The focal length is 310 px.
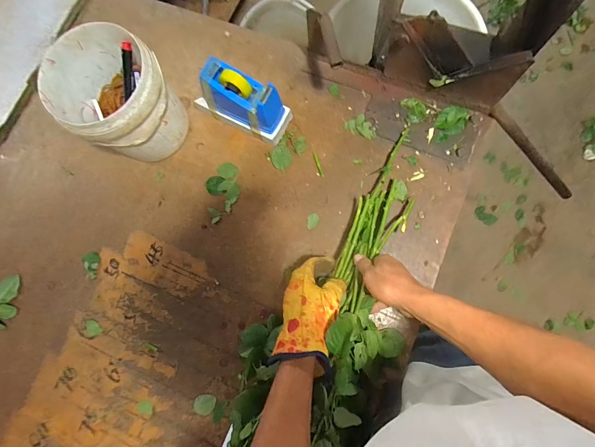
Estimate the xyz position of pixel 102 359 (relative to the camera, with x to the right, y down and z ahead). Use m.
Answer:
(-0.348, 0.243, 0.556)

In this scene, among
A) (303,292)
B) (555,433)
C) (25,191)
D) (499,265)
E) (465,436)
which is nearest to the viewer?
(555,433)

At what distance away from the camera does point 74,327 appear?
1.863ft

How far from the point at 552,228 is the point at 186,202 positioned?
4.407 feet

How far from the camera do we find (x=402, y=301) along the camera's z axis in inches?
16.12

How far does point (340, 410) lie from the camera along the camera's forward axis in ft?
1.471

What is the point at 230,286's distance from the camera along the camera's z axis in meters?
0.563

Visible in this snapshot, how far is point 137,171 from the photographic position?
24.07 inches

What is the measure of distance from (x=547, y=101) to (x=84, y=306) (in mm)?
1721

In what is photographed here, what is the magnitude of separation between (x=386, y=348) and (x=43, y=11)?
0.926m

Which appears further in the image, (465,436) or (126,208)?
(126,208)

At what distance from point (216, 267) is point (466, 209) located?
41.96 inches

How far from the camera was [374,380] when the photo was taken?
50.3 centimetres

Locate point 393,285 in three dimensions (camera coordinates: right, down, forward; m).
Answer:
(0.130, 0.084, 0.424)

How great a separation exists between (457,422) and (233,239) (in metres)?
0.425

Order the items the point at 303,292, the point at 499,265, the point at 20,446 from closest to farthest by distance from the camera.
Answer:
the point at 303,292, the point at 20,446, the point at 499,265

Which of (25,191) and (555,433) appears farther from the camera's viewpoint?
(25,191)

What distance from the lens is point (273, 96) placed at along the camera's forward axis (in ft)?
1.672

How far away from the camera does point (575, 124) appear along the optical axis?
1249mm

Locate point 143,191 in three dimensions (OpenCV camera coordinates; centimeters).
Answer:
(-29.8, -6.1, 60.4)

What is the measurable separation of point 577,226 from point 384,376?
3.858 ft

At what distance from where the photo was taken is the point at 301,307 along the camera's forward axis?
0.432 meters

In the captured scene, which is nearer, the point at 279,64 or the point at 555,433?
the point at 555,433
